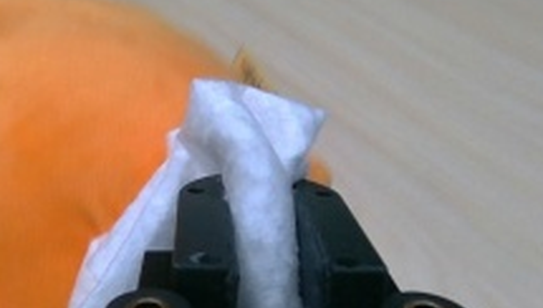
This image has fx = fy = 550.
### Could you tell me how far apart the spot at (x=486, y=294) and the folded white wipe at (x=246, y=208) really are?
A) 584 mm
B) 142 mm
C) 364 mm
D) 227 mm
B

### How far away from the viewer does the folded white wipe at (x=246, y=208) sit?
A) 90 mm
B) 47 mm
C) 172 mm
A

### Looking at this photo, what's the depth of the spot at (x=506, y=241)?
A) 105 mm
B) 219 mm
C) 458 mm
B

